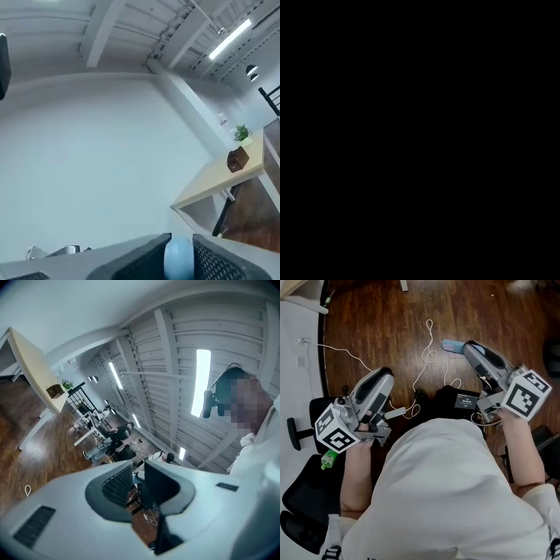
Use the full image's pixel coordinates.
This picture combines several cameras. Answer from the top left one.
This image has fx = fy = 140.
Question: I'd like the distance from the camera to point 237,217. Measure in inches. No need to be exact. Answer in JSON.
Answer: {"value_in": 51}

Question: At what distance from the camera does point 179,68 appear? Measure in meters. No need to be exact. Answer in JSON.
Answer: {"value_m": 3.29}

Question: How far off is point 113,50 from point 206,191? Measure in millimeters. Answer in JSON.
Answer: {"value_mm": 2284}

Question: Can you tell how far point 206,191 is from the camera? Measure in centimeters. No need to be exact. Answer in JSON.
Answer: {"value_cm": 95}

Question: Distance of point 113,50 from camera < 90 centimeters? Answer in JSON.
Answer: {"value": false}

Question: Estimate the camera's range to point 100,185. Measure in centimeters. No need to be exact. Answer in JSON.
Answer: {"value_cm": 124}

